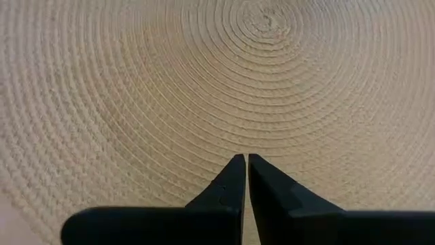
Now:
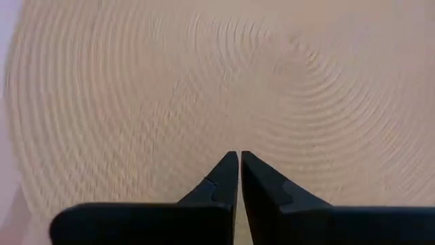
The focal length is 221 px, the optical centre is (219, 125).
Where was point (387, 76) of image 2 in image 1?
[359, 56]
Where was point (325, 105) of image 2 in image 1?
[295, 81]
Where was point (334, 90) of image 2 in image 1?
[305, 67]
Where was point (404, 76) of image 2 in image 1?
[376, 57]
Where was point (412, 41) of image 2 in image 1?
[388, 21]
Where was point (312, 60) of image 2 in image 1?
[286, 35]
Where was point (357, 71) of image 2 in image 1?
[330, 49]
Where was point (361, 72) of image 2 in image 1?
[335, 50]
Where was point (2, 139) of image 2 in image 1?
out of view
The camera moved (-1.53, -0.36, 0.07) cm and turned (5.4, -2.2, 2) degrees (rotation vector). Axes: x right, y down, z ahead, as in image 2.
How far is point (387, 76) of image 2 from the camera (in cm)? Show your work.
Same point in image 1: (359, 56)
Lens distortion: small
Corrected for the turn = (359, 56) rotated by (-5.4, 2.2, -2) degrees = (365, 72)
Disparity in x = 365 - 387 = -22 px
Pixels from centre = 365 - 219 = 146 px
Depth = (focal length * move right - pixels from centre * move ahead) / disparity = (221 * (-1.53) - 146 * 0.07) / (-22) = (-338.13 - 10.22) / (-22) = -348.35 / (-22) = 15.8 cm
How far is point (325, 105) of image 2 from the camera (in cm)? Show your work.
Same point in image 1: (295, 81)
Lens distortion: small
Corrected for the turn = (295, 81) rotated by (-5.4, 2.2, -2) degrees = (302, 99)
Disparity in x = 302 - 325 = -23 px
Pixels from centre = 302 - 219 = 83 px
Depth = (focal length * move right - pixels from centre * move ahead) / disparity = (221 * (-1.53) - 83 * 0.07) / (-23) = (-338.13 - 5.81) / (-23) = -343.94 / (-23) = 15.0 cm
